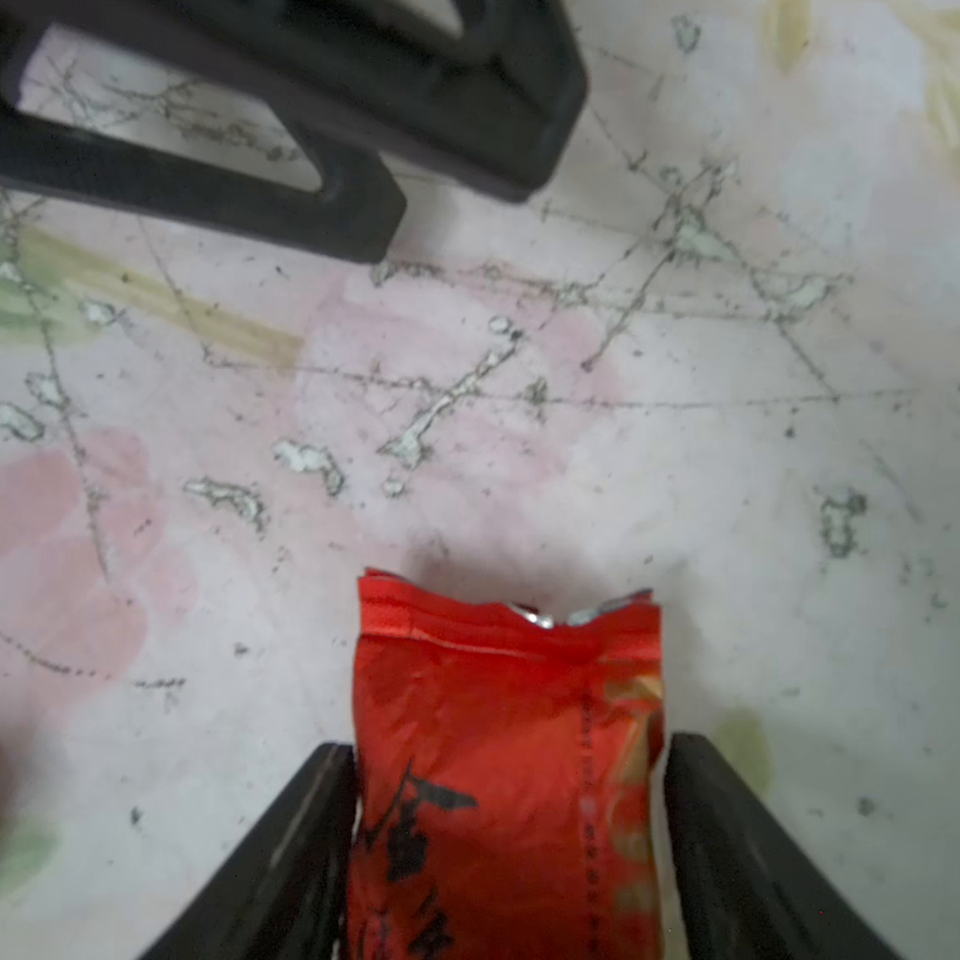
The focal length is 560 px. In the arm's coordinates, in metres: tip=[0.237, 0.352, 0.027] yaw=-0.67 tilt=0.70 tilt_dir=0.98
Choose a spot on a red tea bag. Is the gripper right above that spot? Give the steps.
Red tea bag: pixel (506, 706)
Where the gripper would land: (508, 768)
Error right in the picture: about 0.000 m
Error up in the picture: about 0.011 m
Picture right, in the arm's axes = (cos(yaw), sin(yaw)) = (cos(-0.67), sin(-0.67)) = (0.784, -0.621)
Picture up, in the arm's axes = (-sin(yaw), cos(yaw)) = (0.621, 0.784)
Move = error right * picture right + error up * picture up = 0.000 * (0.784, -0.621) + 0.011 * (0.621, 0.784) = (0.007, 0.009) m
Goal = tip + move = (0.237, 0.352) + (0.007, 0.009) = (0.244, 0.361) m
Distance to move = sqrt(0.007^2 + 0.009^2) = 0.011 m
Lined up (within 0.02 m)? 0.011 < 0.02, so yes
